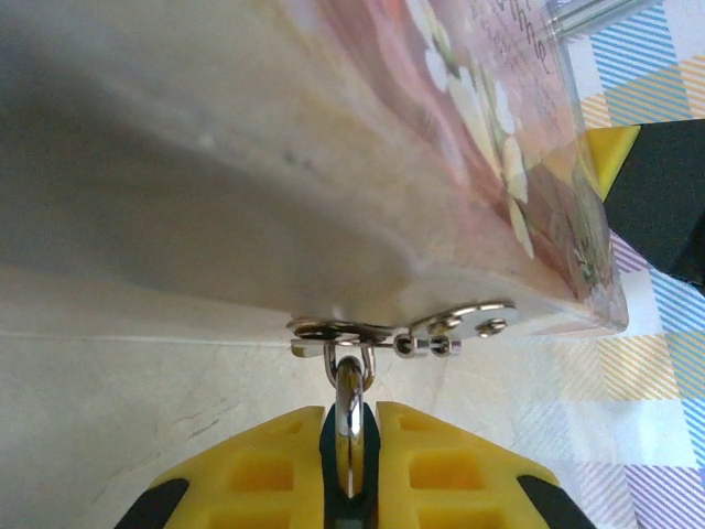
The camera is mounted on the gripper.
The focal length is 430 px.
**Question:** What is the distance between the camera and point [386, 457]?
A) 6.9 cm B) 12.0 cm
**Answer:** A) 6.9 cm

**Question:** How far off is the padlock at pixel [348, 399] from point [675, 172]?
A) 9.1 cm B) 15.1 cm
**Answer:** B) 15.1 cm

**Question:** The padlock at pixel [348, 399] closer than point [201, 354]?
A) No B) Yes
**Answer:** B) Yes

